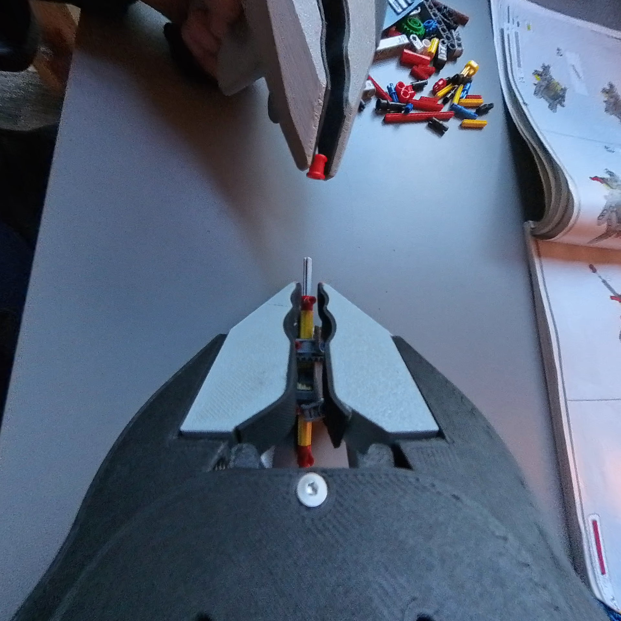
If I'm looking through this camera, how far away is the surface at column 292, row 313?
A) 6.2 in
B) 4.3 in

B) 4.3 in

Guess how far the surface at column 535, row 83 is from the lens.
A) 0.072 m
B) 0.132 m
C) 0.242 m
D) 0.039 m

C) 0.242 m

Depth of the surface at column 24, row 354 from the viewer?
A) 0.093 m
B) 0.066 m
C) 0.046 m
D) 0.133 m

D) 0.133 m

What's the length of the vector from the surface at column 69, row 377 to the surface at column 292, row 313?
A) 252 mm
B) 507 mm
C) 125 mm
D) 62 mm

C) 125 mm

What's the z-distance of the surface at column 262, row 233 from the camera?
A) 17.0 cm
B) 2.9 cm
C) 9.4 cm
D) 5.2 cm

A) 17.0 cm

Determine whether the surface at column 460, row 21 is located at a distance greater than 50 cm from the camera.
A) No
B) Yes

A) No

